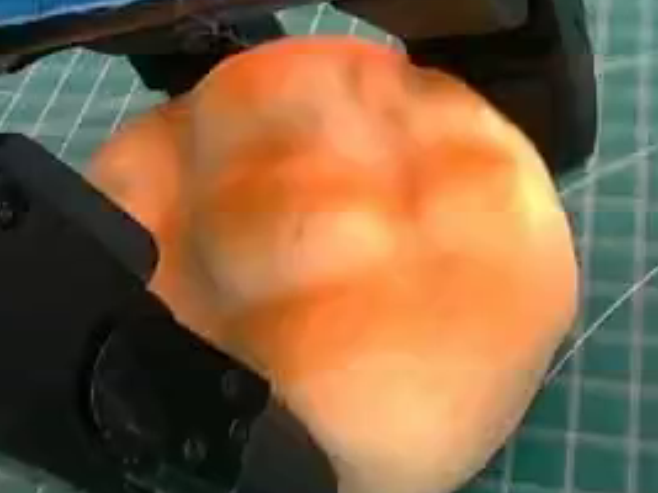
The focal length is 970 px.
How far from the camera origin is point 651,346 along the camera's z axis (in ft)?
0.527

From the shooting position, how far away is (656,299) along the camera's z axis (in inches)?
6.50

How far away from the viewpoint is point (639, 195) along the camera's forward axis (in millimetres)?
178

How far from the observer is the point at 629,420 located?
0.506ft

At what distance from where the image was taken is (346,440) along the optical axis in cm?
12.1

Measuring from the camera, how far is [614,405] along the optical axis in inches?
6.14

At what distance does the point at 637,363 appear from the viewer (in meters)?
0.159
